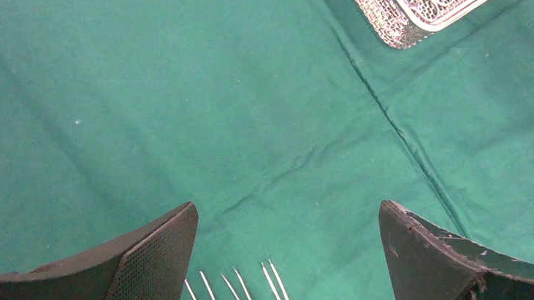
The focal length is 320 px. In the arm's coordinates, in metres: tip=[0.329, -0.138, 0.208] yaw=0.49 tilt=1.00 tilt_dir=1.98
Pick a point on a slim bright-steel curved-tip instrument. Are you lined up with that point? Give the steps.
Slim bright-steel curved-tip instrument: at (281, 295)
Where the gripper would land if lowered straight down: (266, 208)
Offset right in the image ~ 0.018 m
Offset up in the image ~ -0.092 m
Image right, in the arm's axes = (cos(yaw), sin(yaw)) = (cos(0.49), sin(0.49)) = (0.882, 0.471)
Image up, in the arm's axes = (-sin(yaw), cos(yaw)) = (-0.471, 0.882)
Move = offset right * image right + offset up * image up = 0.018 * (0.882, 0.471) + (-0.092) * (-0.471, 0.882) = (0.059, -0.073) m
New position = tip + move = (0.329, -0.138) + (0.059, -0.073) = (0.388, -0.211) m
Distance to move = sqrt(0.059**2 + (-0.073)**2) = 0.094 m
Lined up (within 0.02 m)? 0.094 >= 0.02, so no
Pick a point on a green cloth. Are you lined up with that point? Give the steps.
Green cloth: at (234, 102)
Where the gripper would land if lowered straight down: (266, 208)
Offset right in the image ~ -0.036 m
Offset up in the image ~ 0.112 m
Image right, in the arm's axes = (cos(yaw), sin(yaw)) = (cos(0.49), sin(0.49)) = (0.882, 0.471)
Image up, in the arm's axes = (-sin(yaw), cos(yaw)) = (-0.471, 0.882)
Move = offset right * image right + offset up * image up = -0.036 * (0.882, 0.471) + 0.112 * (-0.471, 0.882) = (-0.085, 0.082) m
New position = tip + move = (0.329, -0.138) + (-0.085, 0.082) = (0.244, -0.056) m
Distance to move = sqrt((-0.085)**2 + 0.082**2) = 0.118 m
Lined up (within 0.02 m)? 0.118 >= 0.02, so no
